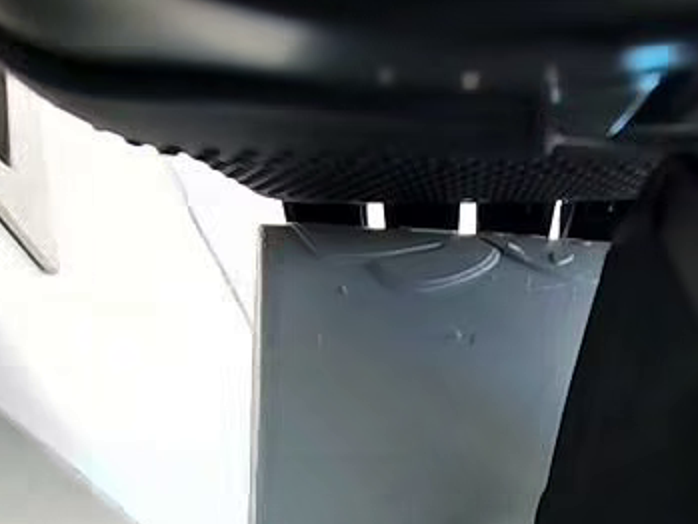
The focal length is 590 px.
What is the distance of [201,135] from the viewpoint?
0.211 ft

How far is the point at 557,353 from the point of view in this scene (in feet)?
0.30

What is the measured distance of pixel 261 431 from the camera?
90 mm

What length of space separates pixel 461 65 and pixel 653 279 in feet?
0.08

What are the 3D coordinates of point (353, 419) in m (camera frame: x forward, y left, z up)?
(0.090, -0.001, -0.024)

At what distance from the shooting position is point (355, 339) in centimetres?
9.3

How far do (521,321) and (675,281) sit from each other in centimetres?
4.6

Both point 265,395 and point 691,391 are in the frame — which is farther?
point 265,395

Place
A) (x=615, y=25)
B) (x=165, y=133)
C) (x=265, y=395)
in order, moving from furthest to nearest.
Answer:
(x=265, y=395) > (x=165, y=133) > (x=615, y=25)

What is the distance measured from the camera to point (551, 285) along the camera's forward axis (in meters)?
0.10

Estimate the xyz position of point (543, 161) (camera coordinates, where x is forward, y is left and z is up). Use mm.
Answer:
(63, -20, 11)

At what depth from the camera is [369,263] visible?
3.79 inches

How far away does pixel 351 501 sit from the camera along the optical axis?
0.09m

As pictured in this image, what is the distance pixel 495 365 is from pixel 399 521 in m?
0.03

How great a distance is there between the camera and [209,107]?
0.06 metres

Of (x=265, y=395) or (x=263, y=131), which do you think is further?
(x=265, y=395)

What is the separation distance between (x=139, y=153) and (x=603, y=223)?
0.28m

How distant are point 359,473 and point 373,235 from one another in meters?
0.04

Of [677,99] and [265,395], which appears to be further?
[265,395]

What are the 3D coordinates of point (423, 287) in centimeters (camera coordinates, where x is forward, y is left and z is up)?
(9.5, -1.2, -0.4)

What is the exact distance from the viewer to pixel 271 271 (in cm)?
9.5

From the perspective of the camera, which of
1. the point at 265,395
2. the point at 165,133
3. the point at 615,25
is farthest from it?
the point at 265,395

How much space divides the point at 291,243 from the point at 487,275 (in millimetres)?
31
